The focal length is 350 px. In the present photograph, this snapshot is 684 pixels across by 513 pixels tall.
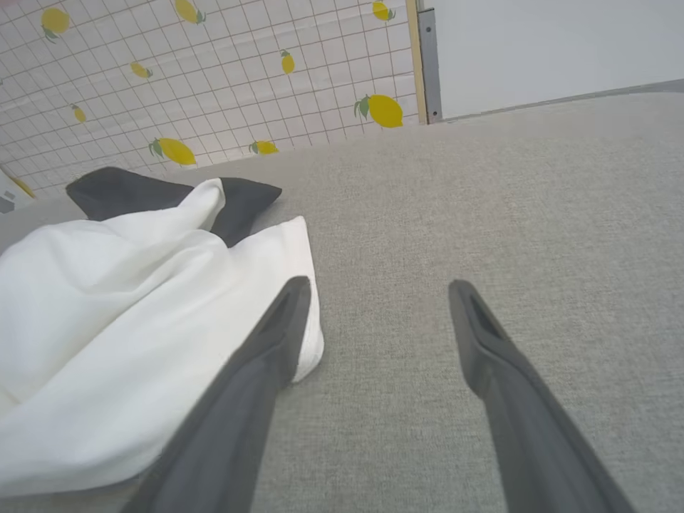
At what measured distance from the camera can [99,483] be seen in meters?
0.17

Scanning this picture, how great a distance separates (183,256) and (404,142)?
258 millimetres

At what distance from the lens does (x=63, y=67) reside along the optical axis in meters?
0.87

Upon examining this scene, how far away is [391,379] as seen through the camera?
0.617ft

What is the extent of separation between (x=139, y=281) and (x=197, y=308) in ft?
0.12

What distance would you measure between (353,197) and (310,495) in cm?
22.6

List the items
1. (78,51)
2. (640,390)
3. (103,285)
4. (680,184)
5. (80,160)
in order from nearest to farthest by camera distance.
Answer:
(640,390) → (103,285) → (680,184) → (78,51) → (80,160)

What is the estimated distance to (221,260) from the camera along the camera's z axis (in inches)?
9.13

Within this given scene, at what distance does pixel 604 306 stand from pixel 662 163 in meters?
0.17

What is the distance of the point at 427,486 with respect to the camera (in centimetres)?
15.4

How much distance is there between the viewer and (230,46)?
808mm

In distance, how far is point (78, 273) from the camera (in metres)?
0.19

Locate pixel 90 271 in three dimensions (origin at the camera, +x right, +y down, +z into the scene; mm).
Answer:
(-132, 8, 193)

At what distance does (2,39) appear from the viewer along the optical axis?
0.83m

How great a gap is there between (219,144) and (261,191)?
0.75 meters

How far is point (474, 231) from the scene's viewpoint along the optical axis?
0.25 metres

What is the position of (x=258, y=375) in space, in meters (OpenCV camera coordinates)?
(-0.017, 0.025, 0.075)

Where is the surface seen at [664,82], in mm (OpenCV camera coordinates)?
(898, -487, 884)

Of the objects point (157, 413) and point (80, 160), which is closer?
point (157, 413)

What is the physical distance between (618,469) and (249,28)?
3.054 ft

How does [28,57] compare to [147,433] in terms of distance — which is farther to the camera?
[28,57]

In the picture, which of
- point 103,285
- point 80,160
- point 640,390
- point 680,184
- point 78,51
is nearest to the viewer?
point 640,390

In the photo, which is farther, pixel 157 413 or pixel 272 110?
pixel 272 110
